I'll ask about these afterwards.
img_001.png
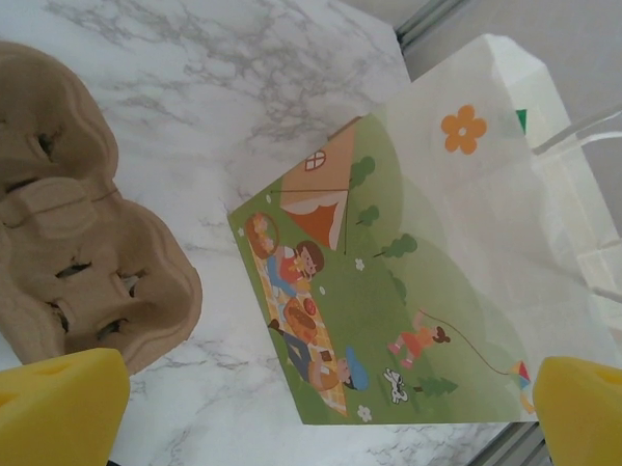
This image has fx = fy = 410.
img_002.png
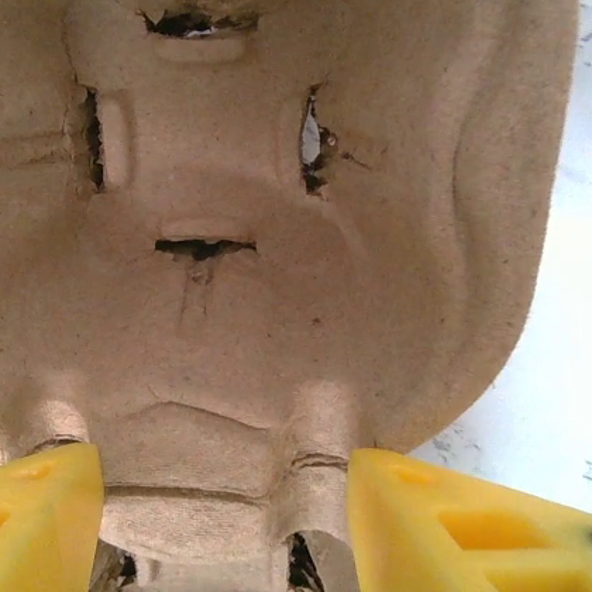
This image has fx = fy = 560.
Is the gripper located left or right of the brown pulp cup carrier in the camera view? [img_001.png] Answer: right
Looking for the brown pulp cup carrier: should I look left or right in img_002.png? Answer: left
